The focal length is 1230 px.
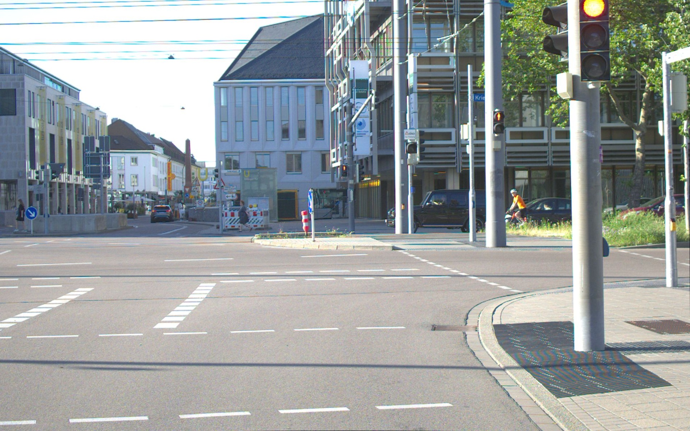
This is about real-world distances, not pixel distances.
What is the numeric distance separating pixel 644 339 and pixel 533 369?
2341 mm

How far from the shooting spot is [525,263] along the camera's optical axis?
80.3ft

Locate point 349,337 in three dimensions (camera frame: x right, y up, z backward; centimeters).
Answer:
(7, -131, -1279)

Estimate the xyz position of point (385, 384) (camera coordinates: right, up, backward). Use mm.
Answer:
(340, -1365, -9778)

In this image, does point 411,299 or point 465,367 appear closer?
point 465,367

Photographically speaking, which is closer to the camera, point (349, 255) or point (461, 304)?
point (461, 304)

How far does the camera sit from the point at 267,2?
34271mm

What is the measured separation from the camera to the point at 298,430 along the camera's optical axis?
7919 mm

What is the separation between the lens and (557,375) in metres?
10.1

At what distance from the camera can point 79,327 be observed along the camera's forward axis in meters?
13.7

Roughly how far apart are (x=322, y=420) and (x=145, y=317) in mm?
6993

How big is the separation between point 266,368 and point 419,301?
6.66m

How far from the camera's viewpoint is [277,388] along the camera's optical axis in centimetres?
953

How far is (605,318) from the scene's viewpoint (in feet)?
46.7

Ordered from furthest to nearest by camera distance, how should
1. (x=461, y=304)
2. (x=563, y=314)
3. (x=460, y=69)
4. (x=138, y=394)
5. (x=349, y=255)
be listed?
(x=460, y=69)
(x=349, y=255)
(x=461, y=304)
(x=563, y=314)
(x=138, y=394)

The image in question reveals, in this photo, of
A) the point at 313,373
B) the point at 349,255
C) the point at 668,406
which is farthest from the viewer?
the point at 349,255

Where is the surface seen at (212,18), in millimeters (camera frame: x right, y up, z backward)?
(-3907, 5736, -36927)

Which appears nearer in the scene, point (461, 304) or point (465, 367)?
point (465, 367)

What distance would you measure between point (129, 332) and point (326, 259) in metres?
12.9

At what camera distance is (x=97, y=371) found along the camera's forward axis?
10.3 metres

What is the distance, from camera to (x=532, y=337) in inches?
508

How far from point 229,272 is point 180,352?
1131cm

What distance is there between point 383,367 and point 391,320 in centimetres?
379
